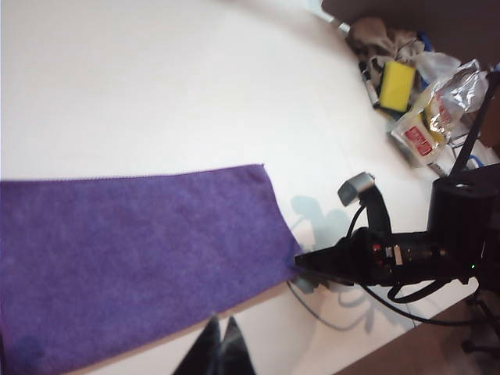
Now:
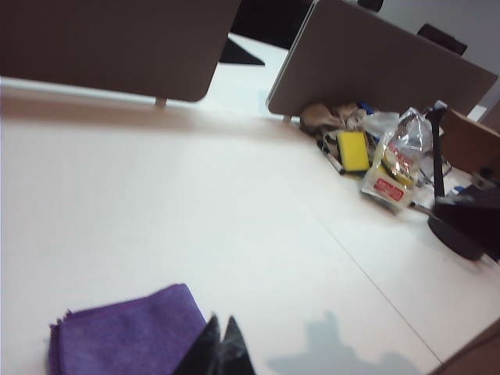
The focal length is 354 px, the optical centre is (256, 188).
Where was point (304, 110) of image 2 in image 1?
[358, 20]
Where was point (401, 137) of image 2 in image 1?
[452, 89]
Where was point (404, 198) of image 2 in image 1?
[430, 155]
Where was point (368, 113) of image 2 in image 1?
[426, 49]
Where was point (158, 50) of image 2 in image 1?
out of view
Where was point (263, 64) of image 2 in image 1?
out of view
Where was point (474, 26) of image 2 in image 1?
out of view
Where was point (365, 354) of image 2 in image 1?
[355, 305]
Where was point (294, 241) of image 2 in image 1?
[314, 170]
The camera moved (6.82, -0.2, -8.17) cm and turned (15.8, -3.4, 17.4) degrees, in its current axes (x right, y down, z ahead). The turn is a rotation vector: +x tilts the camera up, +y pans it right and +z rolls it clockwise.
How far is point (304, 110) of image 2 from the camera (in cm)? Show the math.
In image 1: (358, 20)
Lens distortion: small
With the camera's turn undone = (358, 20) rotated by (-15.8, 3.4, -17.4) degrees = (333, 102)
Shift in x = 333 − 304 = 29 px
Pixels from centre = 333 − 256 = 77 px
Depth = (focal length × move right − pixels from centre × move ahead) / shift = (354 × 6.82 − 77 × (-8.17)) / 29 = (2414.28 − (-629.09)) / 29 = 3043.37 / 29 = 104.9 cm
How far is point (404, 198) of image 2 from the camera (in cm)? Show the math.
In image 1: (430, 155)
Lens distortion: small
With the camera's turn undone = (430, 155) rotated by (-15.8, 3.4, -17.4) degrees = (452, 197)
Shift in x = 452 − 404 = 48 px
Pixels from centre = 452 − 256 = 196 px
Depth = (focal length × move right − pixels from centre × move ahead) / shift = (354 × 6.82 − 196 × (-8.17)) / 48 = (2414.28 − (-1601.32)) / 48 = 4015.6 / 48 = 83.7 cm
